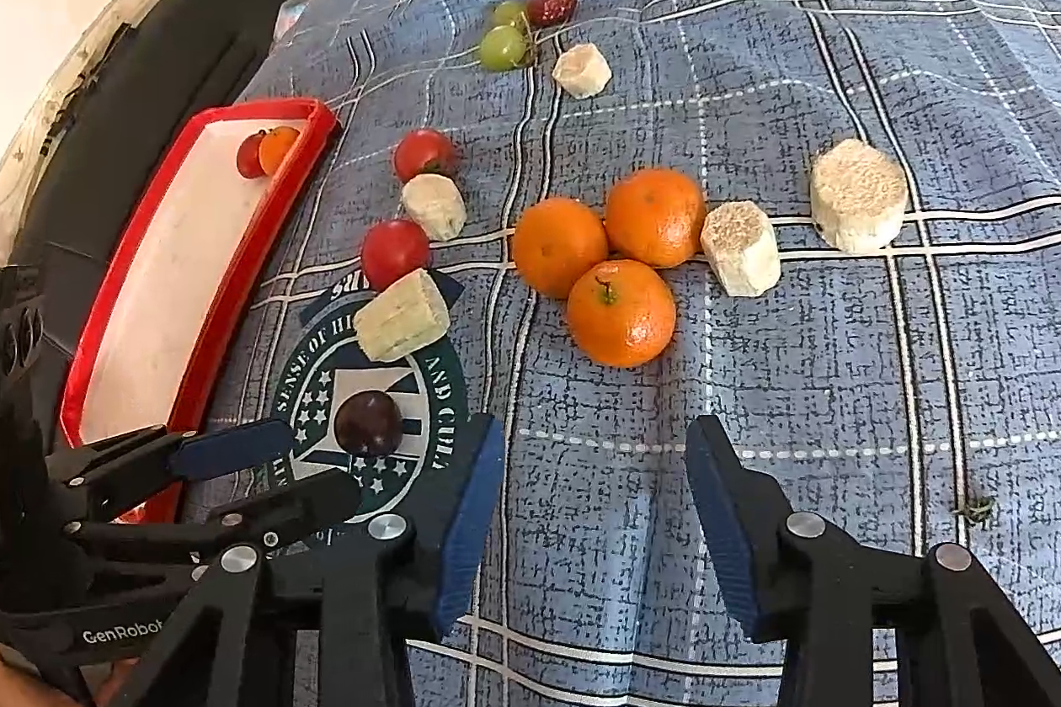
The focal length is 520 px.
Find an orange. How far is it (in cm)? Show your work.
Position in the image: (557, 236)
Opposite edges: (521, 276), (591, 210)
Size in pixels = √((591 − 521)² + (276 − 210)²) = 96 px
Real size ≈ 3.5 cm
Distance from the camera = focal length × real size / size in pixels = 520 × 3.5 / 96 = 19.0 cm
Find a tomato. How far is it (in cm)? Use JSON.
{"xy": [393, 248], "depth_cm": 21.0}
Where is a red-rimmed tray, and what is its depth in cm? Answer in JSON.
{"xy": [197, 241], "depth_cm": 30.7}
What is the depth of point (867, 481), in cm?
13.7
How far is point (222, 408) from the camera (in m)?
0.236
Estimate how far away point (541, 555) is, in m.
0.148
